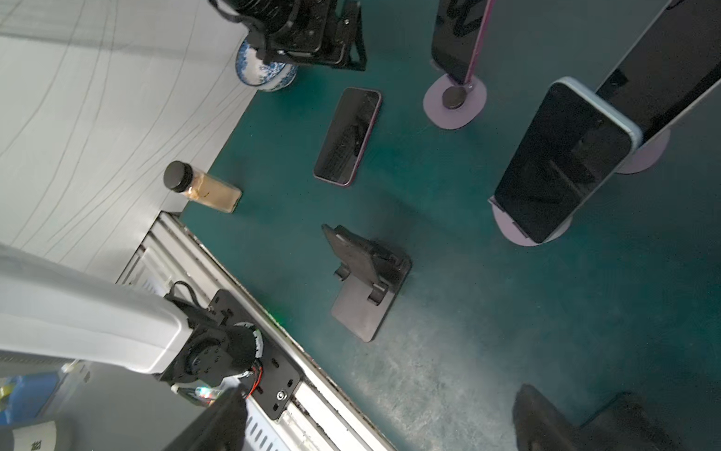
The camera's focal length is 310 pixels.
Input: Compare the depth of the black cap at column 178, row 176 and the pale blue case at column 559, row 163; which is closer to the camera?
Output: the pale blue case
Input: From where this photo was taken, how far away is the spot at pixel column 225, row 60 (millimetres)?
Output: approximately 571 millimetres
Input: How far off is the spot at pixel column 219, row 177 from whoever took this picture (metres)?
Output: approximately 0.595 metres
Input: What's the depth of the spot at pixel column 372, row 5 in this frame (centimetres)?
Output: approximately 54.8 centimetres
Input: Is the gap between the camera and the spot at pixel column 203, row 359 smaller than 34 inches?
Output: yes
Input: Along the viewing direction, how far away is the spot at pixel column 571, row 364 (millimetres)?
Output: approximately 316 millimetres
